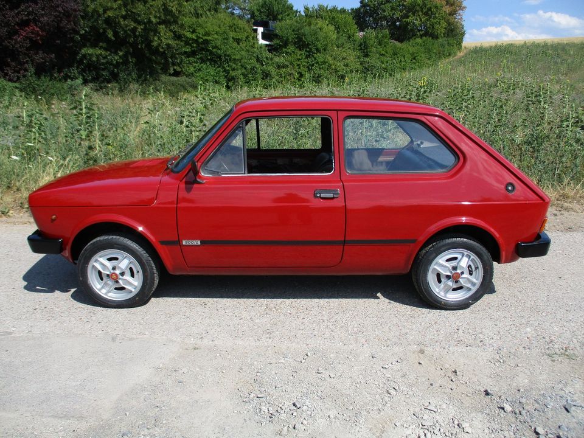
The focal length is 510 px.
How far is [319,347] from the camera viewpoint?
3.91 metres

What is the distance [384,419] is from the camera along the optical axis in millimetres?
3090

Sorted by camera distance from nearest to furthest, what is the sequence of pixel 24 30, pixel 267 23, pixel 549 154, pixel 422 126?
pixel 422 126, pixel 549 154, pixel 24 30, pixel 267 23

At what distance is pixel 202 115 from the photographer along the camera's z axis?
33.0 feet

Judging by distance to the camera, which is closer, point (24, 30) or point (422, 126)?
point (422, 126)

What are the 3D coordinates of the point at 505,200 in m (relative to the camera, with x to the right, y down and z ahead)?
(1.82, -0.16, 4.32)

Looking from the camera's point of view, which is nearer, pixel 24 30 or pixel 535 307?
pixel 535 307

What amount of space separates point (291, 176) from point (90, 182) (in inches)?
70.8

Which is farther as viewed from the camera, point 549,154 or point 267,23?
point 267,23

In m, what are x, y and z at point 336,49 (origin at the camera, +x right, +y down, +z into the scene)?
(3.49, -13.41, 40.25)

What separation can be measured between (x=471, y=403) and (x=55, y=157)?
757cm

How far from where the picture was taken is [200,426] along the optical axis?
9.93 feet

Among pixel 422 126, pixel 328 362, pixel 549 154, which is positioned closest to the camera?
pixel 328 362

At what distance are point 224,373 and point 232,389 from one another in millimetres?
213

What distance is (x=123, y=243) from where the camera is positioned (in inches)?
174

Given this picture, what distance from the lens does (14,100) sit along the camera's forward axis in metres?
13.1

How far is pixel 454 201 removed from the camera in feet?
14.1

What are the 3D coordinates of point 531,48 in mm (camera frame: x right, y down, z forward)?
(21141, -15070, 44906)

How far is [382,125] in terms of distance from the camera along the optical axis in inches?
180

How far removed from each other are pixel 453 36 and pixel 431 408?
75597mm

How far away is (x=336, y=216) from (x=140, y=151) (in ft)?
18.5

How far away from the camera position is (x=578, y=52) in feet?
134

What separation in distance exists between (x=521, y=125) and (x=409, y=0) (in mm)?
64595
